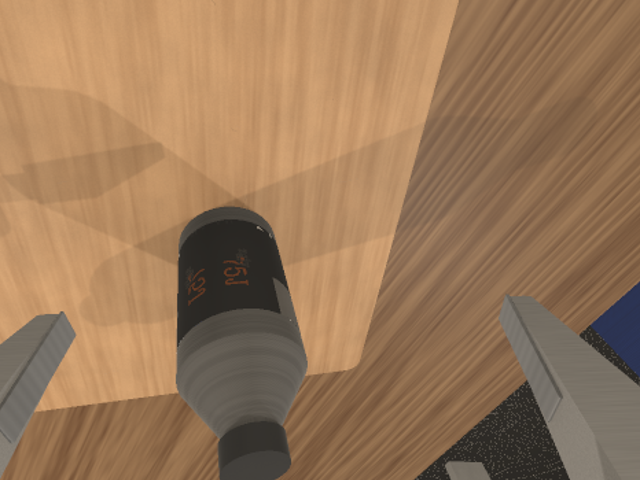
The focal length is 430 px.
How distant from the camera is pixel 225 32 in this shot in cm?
22.0

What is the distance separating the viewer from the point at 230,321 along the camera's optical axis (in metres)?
0.20

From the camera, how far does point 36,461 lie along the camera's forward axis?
1.290 ft

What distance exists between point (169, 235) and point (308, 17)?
156mm

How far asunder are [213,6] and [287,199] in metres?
0.12

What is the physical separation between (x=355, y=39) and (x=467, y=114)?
0.307ft

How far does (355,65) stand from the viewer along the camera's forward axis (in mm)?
245

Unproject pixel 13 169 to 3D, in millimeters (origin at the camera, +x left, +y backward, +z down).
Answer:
(164, -236, -38)

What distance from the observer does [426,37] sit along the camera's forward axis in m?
0.24

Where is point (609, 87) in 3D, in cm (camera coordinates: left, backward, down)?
(-19.8, -29.5, -10.5)

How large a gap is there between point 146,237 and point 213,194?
53 mm

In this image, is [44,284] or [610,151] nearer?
[44,284]

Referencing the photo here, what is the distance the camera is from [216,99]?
0.24m

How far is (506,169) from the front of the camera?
1.042 feet

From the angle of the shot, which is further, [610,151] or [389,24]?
[610,151]

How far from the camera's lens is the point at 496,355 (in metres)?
0.47

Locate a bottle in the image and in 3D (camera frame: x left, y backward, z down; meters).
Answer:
(238, 342), at (0.037, -0.196, 0.046)
